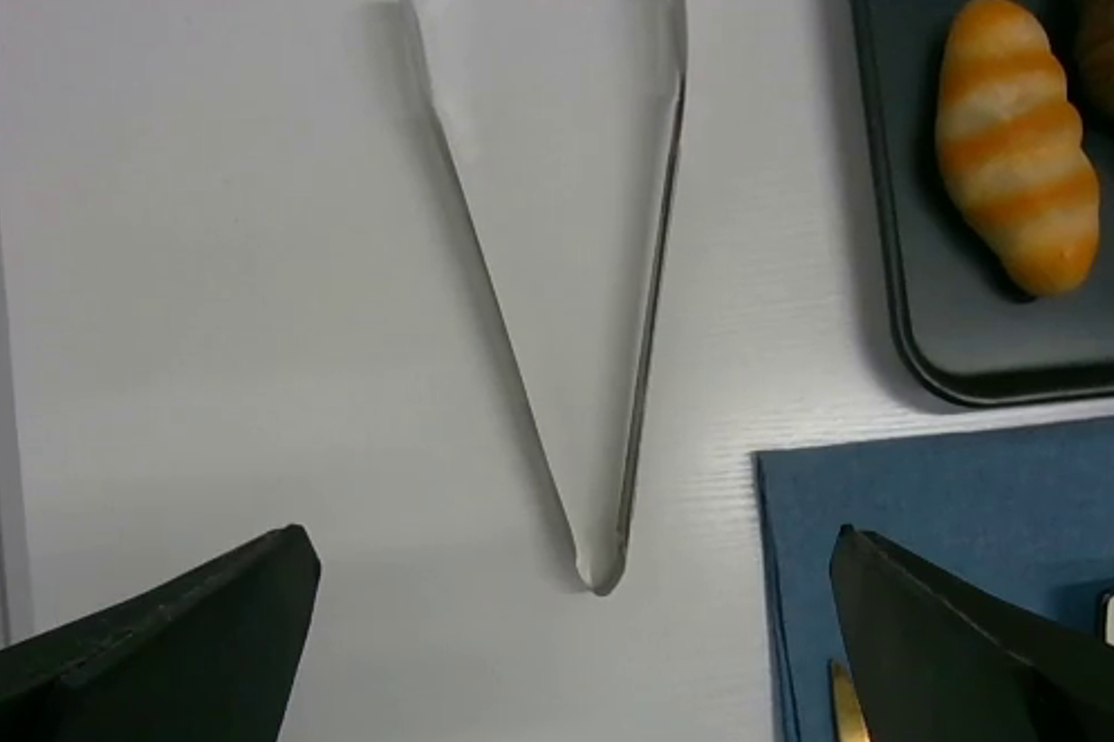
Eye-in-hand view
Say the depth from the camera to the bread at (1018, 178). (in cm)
approximately 35.3 cm

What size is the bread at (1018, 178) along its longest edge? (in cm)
approximately 12.8 cm

